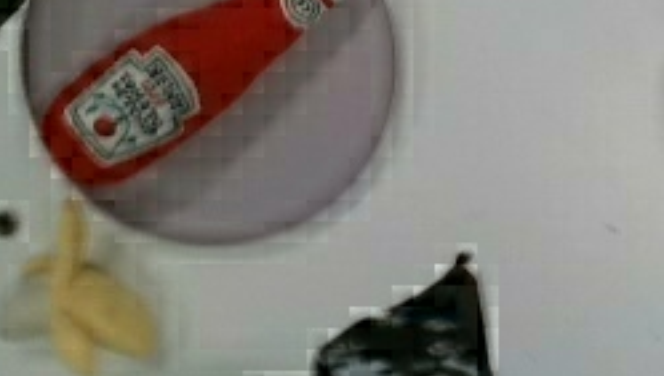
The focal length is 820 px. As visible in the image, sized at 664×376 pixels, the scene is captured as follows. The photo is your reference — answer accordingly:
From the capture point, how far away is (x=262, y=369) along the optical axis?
556mm

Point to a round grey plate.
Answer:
(313,169)

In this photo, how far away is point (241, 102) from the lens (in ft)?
1.806

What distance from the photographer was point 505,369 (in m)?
0.536

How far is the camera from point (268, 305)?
21.73 inches

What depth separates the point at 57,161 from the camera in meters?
0.536

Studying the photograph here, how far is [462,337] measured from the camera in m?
0.125

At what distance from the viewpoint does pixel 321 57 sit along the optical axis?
54.3 centimetres

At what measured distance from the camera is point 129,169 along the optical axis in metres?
0.538

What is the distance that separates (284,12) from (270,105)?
0.068 m

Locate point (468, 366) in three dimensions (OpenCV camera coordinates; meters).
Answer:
(0.019, 0.025, 0.115)

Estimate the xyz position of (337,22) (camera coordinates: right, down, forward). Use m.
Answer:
(0.003, -0.109, 0.540)

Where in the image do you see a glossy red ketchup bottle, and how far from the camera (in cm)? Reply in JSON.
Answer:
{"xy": [185, 70], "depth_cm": 50.8}
